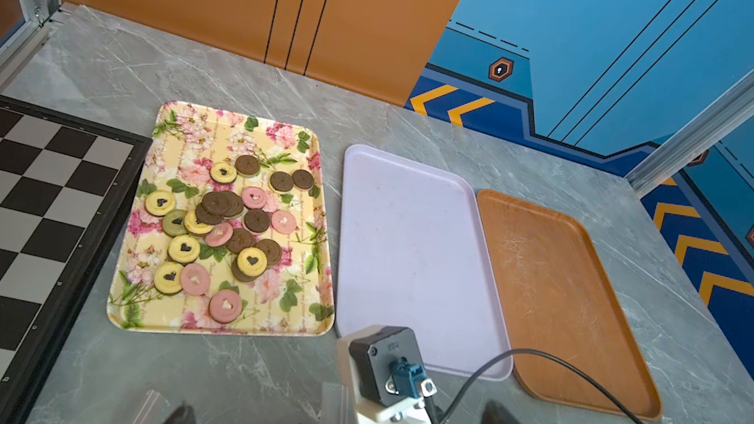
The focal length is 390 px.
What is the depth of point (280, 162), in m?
0.53
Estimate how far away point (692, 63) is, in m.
0.70
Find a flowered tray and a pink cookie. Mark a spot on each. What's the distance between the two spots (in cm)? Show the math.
Flowered tray: at (199, 134), depth ≈ 50.3 cm
Pink cookie: at (225, 306), depth ≈ 37.6 cm
Offset across the image ≈ 19.3 cm
Depth offset = 50.3 − 37.6 = 12.7 cm
Straight-line distance = √(offset across the image² + depth offset²) = √(19.3² + 12.7²) = 23.1 cm
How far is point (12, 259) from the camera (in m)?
0.31
